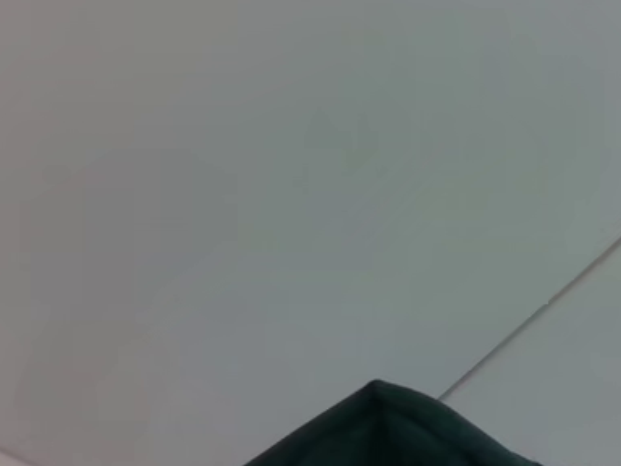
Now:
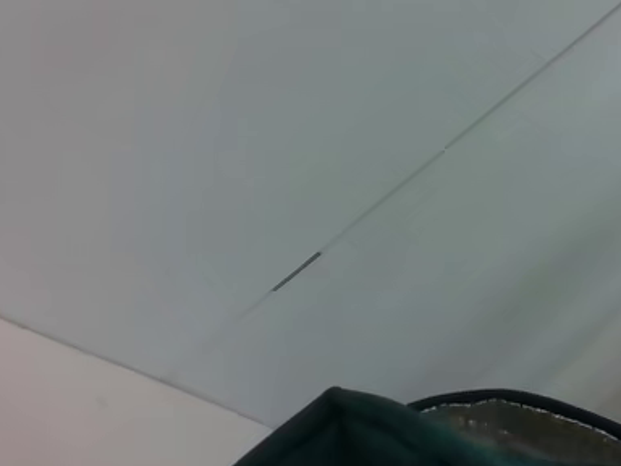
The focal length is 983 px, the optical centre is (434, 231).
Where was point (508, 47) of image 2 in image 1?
out of view
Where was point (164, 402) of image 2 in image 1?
out of view
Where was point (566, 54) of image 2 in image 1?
out of view
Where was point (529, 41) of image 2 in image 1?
out of view
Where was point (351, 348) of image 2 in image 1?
out of view
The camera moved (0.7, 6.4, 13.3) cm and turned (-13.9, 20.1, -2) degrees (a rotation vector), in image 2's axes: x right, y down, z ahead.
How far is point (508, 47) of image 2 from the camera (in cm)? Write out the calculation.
Same point in image 1: out of view, so can't triangulate
Estimated depth ~ 62.1 cm
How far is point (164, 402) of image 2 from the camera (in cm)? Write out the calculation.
Same point in image 1: out of view, so can't triangulate
Estimated depth ~ 65.4 cm
